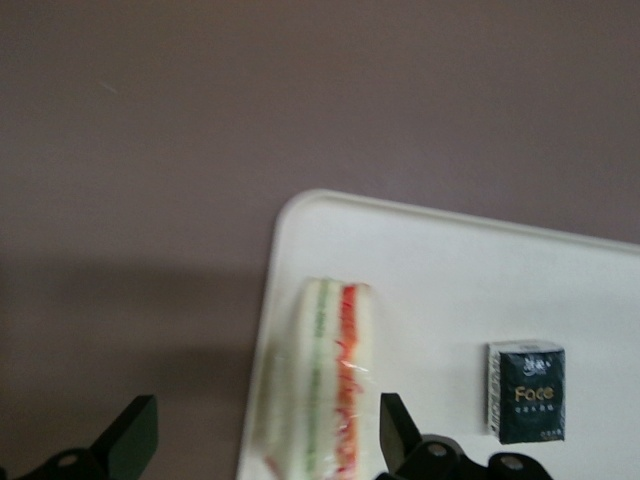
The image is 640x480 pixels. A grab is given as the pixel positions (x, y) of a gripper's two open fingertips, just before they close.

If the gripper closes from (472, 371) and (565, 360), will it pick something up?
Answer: Yes

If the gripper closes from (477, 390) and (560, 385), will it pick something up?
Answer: Yes

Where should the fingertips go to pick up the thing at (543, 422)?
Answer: [[469, 376], [568, 380]]

